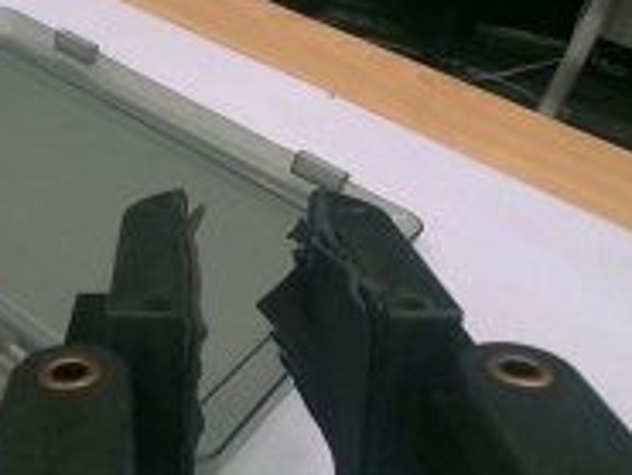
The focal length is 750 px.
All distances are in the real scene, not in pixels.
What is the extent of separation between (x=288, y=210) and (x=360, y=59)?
165mm

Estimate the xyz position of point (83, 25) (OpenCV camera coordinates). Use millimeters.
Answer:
(-107, -98, 328)

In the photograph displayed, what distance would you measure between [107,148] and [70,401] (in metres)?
0.212

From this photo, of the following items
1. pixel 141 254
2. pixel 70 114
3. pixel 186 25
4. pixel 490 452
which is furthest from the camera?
pixel 186 25

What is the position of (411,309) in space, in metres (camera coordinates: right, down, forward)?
(0.009, 0.007, 0.077)

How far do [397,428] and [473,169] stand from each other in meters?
0.236

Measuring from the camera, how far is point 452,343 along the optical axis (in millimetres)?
77

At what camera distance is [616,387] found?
236mm

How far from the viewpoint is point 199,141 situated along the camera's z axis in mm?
278

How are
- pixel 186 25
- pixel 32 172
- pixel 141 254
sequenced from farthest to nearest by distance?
pixel 186 25
pixel 32 172
pixel 141 254

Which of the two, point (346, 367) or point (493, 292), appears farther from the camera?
point (493, 292)

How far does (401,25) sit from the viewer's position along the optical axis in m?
1.707

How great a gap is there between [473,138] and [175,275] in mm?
299

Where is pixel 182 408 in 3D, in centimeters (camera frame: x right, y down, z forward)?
(-1.4, 1.7, 7.5)

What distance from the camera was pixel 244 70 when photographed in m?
0.325

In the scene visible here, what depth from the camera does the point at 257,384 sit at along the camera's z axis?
20.2cm

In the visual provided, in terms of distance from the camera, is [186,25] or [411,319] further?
[186,25]

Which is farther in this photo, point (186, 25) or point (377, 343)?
point (186, 25)

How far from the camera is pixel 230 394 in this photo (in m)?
0.198

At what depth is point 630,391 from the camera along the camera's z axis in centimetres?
23.6

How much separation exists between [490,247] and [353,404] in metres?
0.199

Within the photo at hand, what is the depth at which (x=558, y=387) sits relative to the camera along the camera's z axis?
69 millimetres

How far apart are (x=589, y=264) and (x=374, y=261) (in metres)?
0.209
